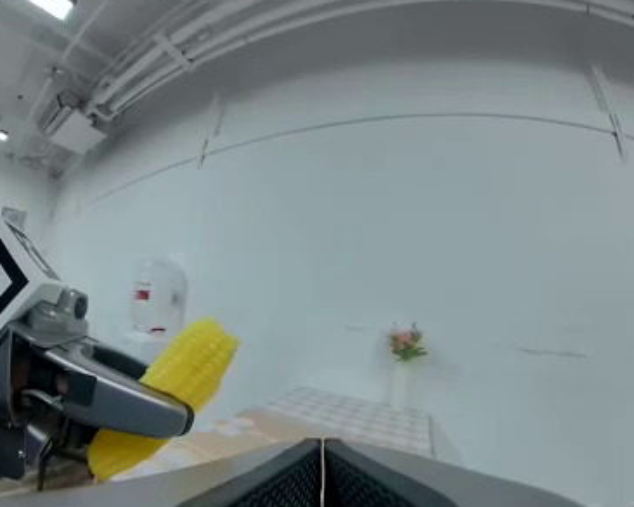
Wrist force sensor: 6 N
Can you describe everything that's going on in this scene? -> A grey robotic gripper on the left holds a yellow corn cob, while the dark fingertips of another gripper show at the bottom edge. Behind them is a table with a checked cloth and a white vase of pink flowers, next to a translucent container with a red label. The room has plain white walls, with pipes and lights overhead.
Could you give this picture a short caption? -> Robot gripper holding yellow corn
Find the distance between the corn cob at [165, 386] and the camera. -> Around 148 mm
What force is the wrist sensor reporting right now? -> The wrist force sensor reads 6 N.
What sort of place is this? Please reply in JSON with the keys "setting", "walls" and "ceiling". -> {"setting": "indoor room", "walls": "white", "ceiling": "exposed pipes and lights"}
